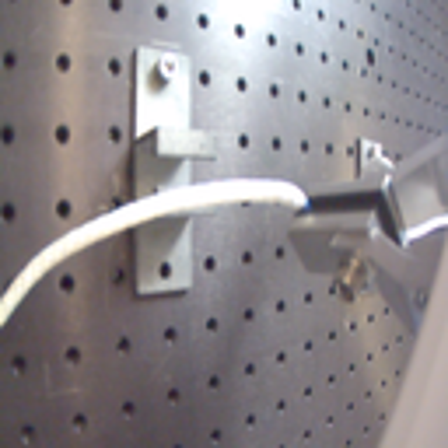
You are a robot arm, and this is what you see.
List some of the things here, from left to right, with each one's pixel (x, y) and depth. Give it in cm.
- metal bracket: [166, 141]; 14.5 cm
- metal pegboard: [264, 351]; 21.0 cm

